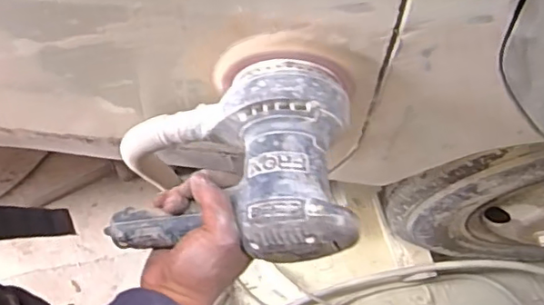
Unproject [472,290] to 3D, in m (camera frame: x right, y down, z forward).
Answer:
(0.470, 0.323, 1.339)

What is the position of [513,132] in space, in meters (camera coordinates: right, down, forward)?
(0.266, -0.023, 0.629)

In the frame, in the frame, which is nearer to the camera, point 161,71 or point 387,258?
point 161,71

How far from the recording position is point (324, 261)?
1.347 metres

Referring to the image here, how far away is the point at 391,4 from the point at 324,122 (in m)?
0.116

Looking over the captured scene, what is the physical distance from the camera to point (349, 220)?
0.455 meters

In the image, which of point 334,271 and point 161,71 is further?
point 334,271

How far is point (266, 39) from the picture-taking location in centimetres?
49.7

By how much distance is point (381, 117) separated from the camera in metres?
0.617

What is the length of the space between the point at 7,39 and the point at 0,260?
3.299 feet

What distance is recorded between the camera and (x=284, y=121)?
492 mm

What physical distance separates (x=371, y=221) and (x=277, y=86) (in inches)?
35.90

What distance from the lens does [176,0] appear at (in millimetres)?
464

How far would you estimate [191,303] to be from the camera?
0.469 meters

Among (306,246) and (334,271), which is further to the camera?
(334,271)

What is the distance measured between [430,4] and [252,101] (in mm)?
166

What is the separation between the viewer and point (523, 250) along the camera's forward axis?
49.61 inches

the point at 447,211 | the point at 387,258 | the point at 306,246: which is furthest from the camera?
the point at 387,258

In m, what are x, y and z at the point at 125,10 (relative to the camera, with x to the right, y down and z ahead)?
(-0.124, -0.121, 0.485)

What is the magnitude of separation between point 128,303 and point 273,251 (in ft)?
0.415

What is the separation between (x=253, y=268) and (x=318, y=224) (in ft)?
3.076

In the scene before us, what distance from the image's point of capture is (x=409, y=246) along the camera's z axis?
130.1 cm

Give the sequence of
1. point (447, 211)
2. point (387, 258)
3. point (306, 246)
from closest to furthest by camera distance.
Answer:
point (306, 246)
point (447, 211)
point (387, 258)
